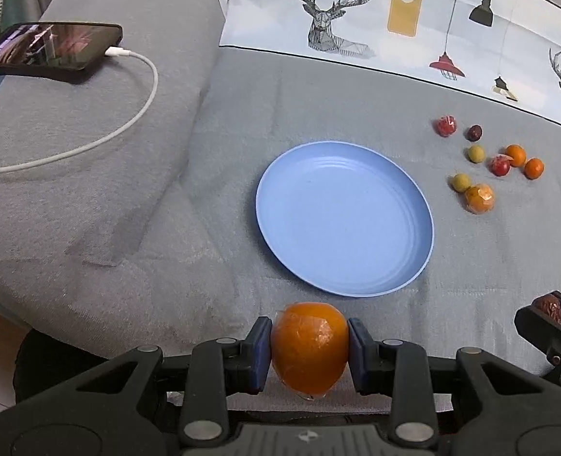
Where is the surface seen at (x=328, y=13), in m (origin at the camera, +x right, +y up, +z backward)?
(0.083, 0.410, -0.595)

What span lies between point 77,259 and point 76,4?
1.073ft

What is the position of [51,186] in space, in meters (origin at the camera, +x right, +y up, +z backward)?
(-0.163, 0.030, -0.216)

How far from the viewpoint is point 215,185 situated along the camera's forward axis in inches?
15.90

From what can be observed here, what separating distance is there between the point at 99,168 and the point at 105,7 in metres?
0.23

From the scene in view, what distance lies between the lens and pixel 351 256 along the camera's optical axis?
1.230 feet

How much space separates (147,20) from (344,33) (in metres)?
0.40

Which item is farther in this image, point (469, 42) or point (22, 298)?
point (469, 42)

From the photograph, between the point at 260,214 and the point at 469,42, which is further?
the point at 469,42

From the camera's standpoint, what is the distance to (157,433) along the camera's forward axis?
0.06 meters

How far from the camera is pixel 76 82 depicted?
0.26 meters

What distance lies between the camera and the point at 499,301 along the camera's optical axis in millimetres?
364

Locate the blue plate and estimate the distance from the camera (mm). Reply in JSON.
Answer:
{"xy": [346, 215], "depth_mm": 401}

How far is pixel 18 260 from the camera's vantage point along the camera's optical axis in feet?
0.61

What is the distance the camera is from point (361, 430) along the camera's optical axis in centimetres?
5.8

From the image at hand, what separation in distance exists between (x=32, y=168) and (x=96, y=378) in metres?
0.20

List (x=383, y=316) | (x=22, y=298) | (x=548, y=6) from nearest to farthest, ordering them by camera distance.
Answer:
(x=22, y=298) → (x=383, y=316) → (x=548, y=6)

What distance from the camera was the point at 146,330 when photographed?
0.767 feet
